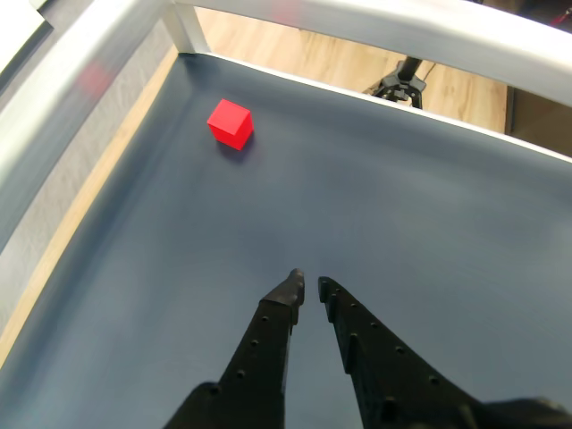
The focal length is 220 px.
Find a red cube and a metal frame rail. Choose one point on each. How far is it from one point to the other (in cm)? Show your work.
Red cube: pixel (231, 123), depth ≈ 20.3 cm
Metal frame rail: pixel (376, 23), depth ≈ 15.9 cm
Difference across the image ≈ 12.8 cm
Depth difference = 20.3 - 15.9 = 4.4 cm
Straight-line distance = sqrt(difference across the image^2 + depth difference^2) = sqrt(12.8^2 + 4.4^2) = 13.5 cm
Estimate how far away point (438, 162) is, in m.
0.216
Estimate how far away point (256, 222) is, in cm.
20.9
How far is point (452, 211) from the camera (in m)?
0.205
